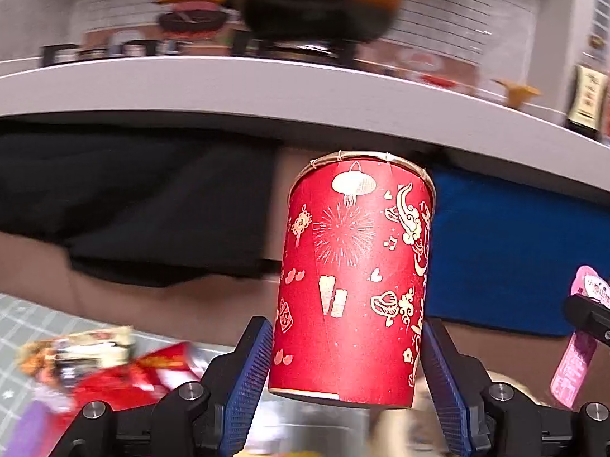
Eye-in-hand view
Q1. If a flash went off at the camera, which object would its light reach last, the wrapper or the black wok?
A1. the black wok

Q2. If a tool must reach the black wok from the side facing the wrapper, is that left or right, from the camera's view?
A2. right

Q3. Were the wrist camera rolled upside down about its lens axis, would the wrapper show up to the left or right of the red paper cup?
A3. left

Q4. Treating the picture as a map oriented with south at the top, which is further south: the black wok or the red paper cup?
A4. the black wok

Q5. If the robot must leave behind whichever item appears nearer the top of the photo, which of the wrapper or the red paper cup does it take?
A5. the wrapper

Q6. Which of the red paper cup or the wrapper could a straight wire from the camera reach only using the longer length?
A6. the wrapper

